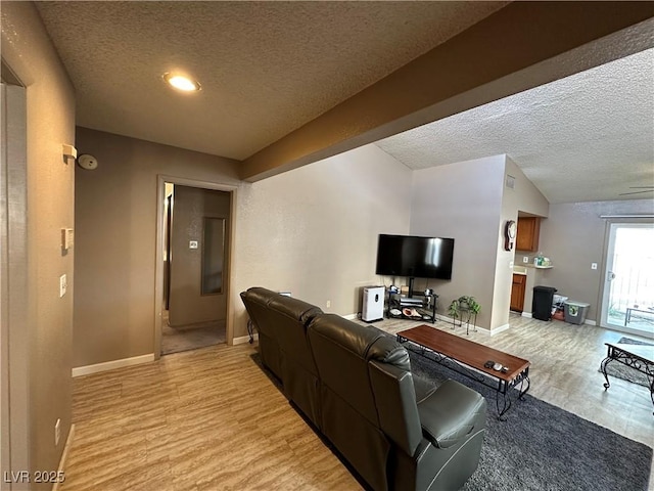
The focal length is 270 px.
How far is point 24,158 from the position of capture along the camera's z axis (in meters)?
1.06

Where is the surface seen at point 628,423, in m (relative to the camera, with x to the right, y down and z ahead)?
(2.75, 1.62, 2.46)

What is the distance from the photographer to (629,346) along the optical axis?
3.17 m

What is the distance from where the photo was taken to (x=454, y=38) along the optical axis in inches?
46.2

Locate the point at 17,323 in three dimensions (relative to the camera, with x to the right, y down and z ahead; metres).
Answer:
(-1.24, 0.31, 1.08)

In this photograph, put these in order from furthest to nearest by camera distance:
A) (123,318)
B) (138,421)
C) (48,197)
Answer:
(123,318) → (138,421) → (48,197)

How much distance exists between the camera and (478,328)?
184 inches

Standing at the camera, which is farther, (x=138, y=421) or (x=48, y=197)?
(x=138, y=421)

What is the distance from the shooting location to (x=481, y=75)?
3.57ft

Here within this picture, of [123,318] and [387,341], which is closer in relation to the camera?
[387,341]

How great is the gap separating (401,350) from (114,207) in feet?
10.1

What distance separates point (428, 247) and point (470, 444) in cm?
388

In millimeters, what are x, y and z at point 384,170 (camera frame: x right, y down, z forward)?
(1124, -1462, 5258)

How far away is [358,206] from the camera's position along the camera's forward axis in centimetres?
491

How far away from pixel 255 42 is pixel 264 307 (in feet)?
6.20

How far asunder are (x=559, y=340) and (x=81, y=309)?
22.1 feet

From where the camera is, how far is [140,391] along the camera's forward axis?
252cm

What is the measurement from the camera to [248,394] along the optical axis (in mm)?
2555

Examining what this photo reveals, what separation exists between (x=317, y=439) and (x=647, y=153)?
5.22 metres

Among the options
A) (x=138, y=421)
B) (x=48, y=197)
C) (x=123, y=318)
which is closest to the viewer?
(x=48, y=197)

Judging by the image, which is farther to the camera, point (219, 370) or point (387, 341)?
point (219, 370)

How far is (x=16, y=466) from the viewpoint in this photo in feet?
3.58

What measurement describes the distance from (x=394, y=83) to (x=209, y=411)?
9.14ft
